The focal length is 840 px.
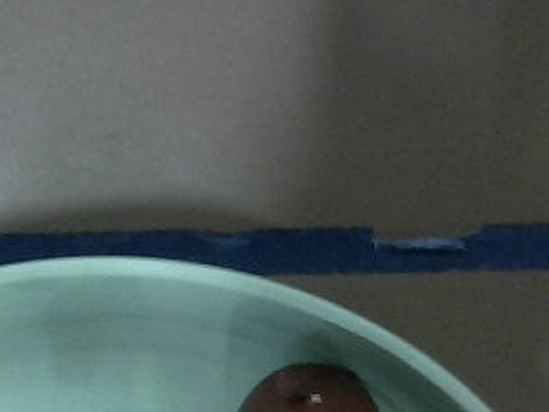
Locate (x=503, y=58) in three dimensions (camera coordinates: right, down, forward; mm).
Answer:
(46, -30, 178)

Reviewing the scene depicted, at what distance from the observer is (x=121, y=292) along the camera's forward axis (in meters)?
0.174

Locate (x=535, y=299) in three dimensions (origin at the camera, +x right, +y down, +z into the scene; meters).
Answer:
(0.057, 0.021, 0.192)

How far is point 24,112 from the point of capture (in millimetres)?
173

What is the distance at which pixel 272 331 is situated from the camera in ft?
0.586

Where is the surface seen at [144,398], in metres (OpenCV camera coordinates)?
(-0.029, 0.043, 0.184)

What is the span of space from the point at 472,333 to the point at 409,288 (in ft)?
0.060

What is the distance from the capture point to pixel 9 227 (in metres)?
0.179

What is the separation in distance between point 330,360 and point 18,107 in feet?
0.278

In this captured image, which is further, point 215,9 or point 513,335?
point 513,335

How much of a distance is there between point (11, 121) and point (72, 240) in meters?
0.028

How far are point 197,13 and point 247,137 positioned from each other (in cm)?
2.7

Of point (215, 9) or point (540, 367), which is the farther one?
point (540, 367)

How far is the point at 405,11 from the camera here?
174 mm

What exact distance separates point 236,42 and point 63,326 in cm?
7.0

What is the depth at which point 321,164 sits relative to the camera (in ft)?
0.594

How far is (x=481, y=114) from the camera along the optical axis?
18.1cm

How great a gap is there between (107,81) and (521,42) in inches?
3.33

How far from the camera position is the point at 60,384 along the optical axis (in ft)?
0.597

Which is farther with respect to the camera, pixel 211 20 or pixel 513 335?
pixel 513 335

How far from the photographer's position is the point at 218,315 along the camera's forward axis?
177 mm
